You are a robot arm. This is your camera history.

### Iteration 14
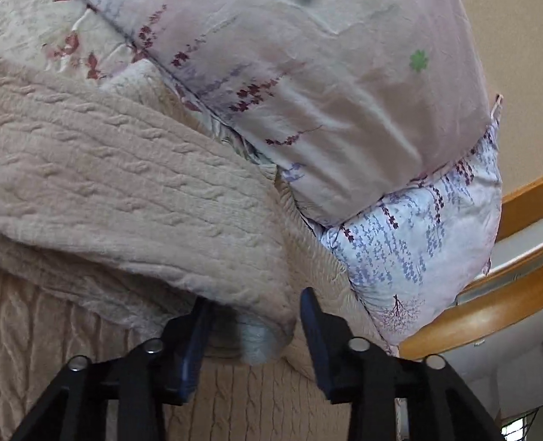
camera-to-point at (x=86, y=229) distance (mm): 73
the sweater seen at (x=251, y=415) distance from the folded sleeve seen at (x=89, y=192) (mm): 150

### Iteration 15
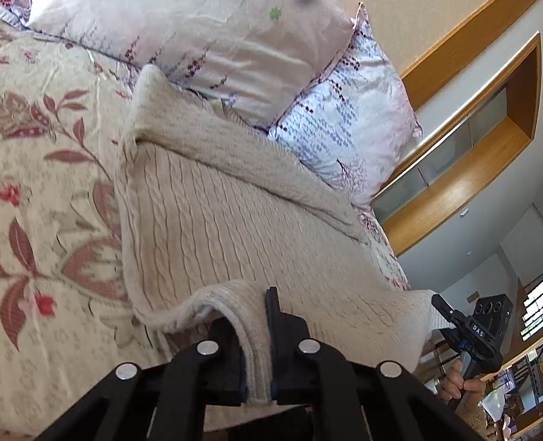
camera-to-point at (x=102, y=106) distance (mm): 216
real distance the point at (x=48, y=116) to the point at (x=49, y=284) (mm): 158
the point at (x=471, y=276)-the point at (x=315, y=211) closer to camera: point at (x=315, y=211)
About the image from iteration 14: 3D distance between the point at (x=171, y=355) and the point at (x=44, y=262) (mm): 56

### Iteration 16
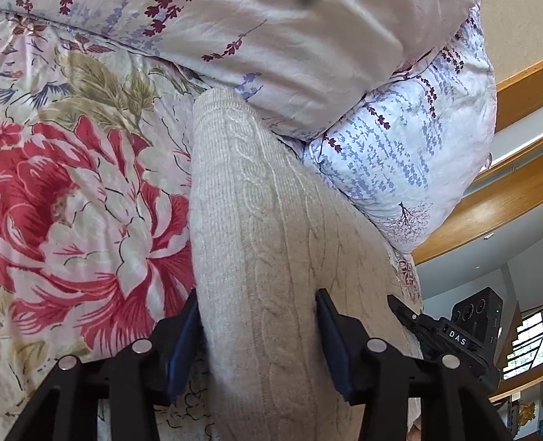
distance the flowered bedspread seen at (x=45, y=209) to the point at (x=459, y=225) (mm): 1900
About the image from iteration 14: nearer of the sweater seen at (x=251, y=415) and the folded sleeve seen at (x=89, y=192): folded sleeve
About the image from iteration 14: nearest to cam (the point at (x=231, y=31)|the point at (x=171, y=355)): point at (x=171, y=355)
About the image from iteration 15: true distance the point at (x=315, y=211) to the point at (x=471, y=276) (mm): 5738
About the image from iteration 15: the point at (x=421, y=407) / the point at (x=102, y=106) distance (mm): 320
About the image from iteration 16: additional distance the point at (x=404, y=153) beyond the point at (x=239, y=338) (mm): 226
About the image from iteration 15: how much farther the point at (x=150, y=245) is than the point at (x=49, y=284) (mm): 57
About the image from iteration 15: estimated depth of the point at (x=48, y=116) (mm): 156
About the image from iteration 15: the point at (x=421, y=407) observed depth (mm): 50
